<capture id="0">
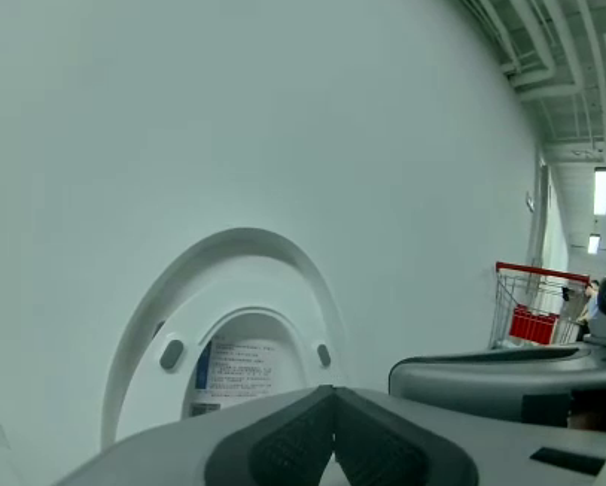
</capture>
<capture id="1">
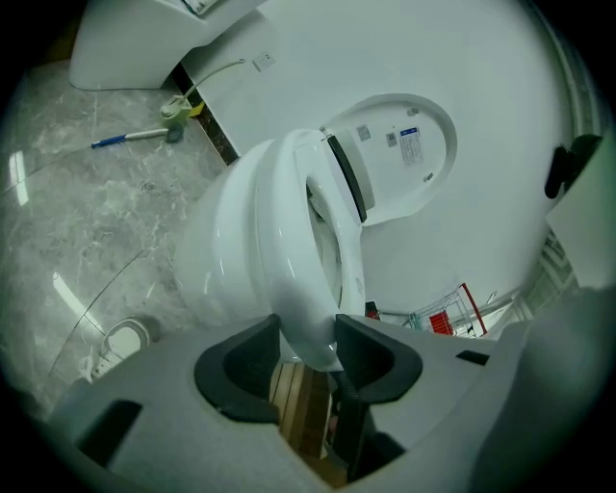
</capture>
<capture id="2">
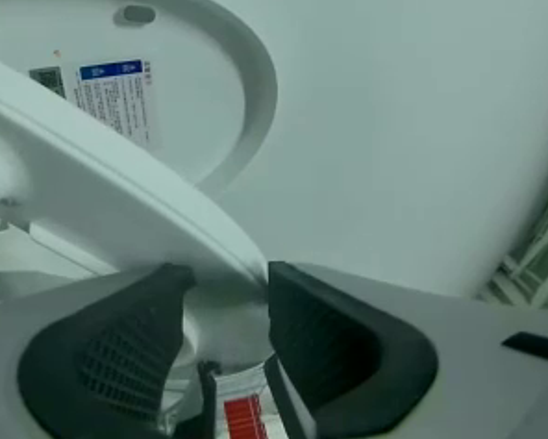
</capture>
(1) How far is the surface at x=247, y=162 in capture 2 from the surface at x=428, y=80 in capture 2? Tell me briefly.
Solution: Somewhere around 44.0 cm.
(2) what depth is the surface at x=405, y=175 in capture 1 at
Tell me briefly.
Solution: That's 47.0 cm.
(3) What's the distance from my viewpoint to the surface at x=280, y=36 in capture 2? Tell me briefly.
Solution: Around 36.0 cm.
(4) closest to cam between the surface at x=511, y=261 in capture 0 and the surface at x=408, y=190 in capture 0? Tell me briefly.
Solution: The surface at x=408, y=190 in capture 0 sits closer.
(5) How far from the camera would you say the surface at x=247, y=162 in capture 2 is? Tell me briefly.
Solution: Roughly 44.3 cm from the viewpoint.
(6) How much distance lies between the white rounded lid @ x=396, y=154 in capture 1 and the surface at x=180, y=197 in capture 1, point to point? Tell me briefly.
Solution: They're about 80.3 cm apart.
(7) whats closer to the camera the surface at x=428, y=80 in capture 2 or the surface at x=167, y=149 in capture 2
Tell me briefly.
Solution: Should be the surface at x=167, y=149 in capture 2.
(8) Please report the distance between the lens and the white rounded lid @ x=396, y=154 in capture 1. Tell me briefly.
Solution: Maybe 43.0 cm.
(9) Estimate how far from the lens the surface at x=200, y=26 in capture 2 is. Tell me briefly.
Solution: The camera is 29.0 cm from the surface at x=200, y=26 in capture 2.
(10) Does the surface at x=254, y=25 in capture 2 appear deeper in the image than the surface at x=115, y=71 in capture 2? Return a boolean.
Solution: true
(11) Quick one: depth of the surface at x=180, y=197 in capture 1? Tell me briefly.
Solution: Roughly 42.0 cm.
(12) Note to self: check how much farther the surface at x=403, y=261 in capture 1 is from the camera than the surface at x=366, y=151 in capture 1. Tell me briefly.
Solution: By about 39.8 cm.
